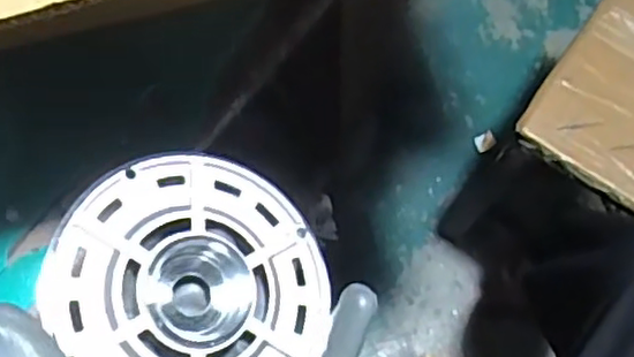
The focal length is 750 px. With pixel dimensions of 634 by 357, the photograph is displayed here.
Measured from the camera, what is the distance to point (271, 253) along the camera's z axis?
0.307m

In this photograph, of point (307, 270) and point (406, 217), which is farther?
point (406, 217)

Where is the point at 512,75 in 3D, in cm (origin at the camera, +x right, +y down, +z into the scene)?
(33.3, -17.6, 130.3)

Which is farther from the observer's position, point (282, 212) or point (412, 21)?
point (412, 21)

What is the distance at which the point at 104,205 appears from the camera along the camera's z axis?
0.286 metres

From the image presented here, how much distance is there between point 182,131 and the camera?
0.464m

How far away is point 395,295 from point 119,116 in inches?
30.04

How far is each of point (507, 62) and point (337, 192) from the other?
419 mm

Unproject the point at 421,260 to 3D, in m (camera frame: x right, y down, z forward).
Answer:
(0.161, 0.128, 1.169)

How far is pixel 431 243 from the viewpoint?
3.886ft

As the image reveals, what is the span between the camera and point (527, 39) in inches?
52.46

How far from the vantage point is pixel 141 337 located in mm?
276

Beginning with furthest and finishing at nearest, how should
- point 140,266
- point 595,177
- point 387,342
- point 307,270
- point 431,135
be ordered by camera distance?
point 431,135
point 387,342
point 595,177
point 307,270
point 140,266

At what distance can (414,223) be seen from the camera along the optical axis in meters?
1.197

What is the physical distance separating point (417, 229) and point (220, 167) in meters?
0.912

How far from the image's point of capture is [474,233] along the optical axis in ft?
3.642

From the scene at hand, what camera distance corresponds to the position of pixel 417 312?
1.138 meters

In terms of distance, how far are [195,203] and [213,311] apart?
1.71 inches

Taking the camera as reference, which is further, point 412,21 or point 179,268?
point 412,21

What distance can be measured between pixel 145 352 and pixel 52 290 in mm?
41

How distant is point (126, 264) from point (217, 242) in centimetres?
3.7

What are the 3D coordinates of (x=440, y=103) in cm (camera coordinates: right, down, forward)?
(20.9, -12.7, 128.2)

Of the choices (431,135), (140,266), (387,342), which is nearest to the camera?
(140,266)
